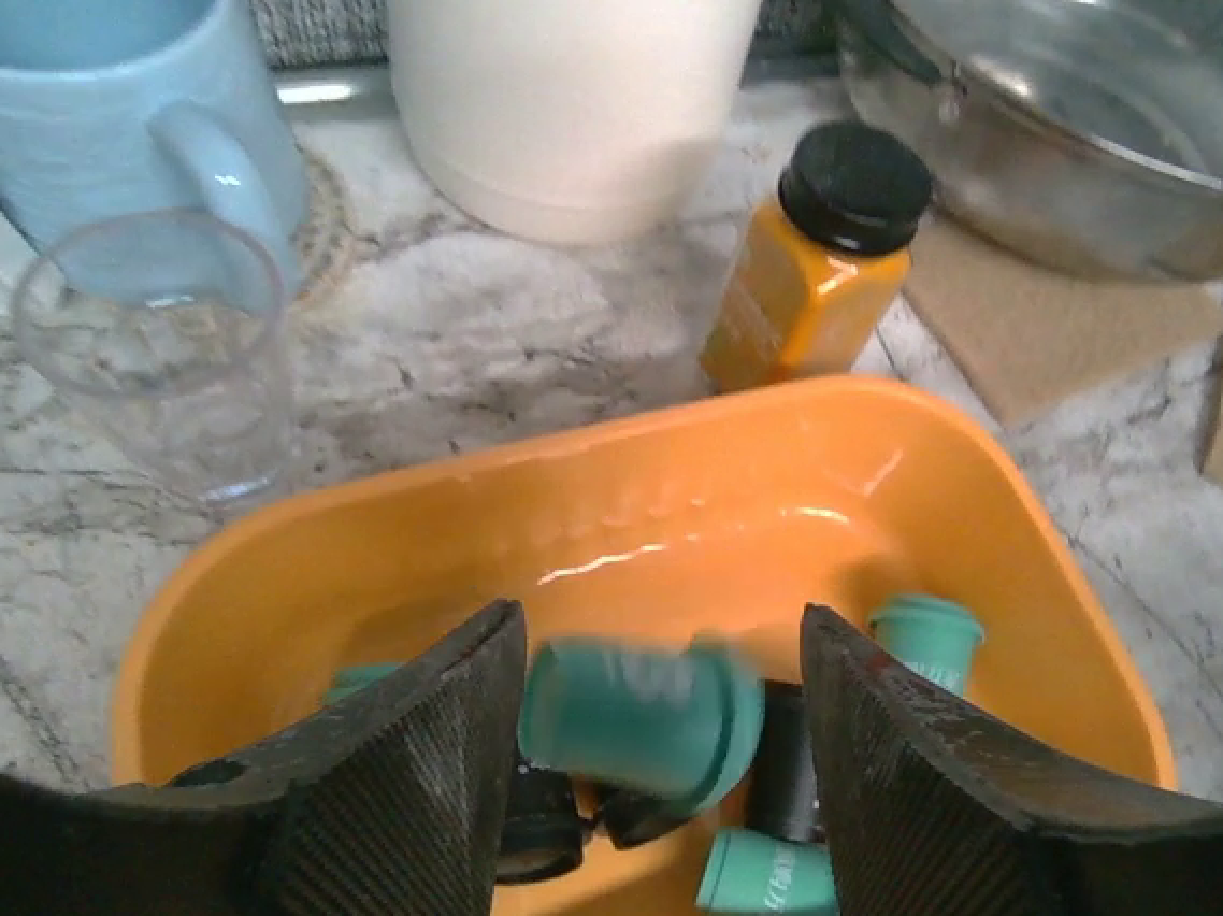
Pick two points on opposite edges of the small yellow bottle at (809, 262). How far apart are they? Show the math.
Real span: about 5.0 cm
Edges: (745, 239), (894, 294)
Apparent span = sqrt((894 - 745)^2 + (294 - 239)^2) = 159 px
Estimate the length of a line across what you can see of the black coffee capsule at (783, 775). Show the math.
Real span: about 4.2 cm
Edges: (783, 684), (783, 839)
Apparent span = 839 - 684 = 155 px
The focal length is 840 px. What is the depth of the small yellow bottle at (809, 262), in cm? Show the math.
Distance from the camera = focal length * real span / apparent span = 840 * 5.0 / 159 = 26.4 cm
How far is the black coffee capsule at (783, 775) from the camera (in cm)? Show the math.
Distance from the camera = focal length * real span / apparent span = 840 * 4.2 / 155 = 22.8 cm
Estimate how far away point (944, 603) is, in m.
0.263
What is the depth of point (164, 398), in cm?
20.3
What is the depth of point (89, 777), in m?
0.228
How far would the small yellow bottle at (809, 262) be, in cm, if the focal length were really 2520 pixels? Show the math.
Distance from the camera = focal length * real span / apparent span = 2520 * 5.0 / 159 = 79.2 cm
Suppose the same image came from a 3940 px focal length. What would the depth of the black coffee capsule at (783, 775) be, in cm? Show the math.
Distance from the camera = focal length * real span / apparent span = 3940 * 4.2 / 155 = 106.8 cm
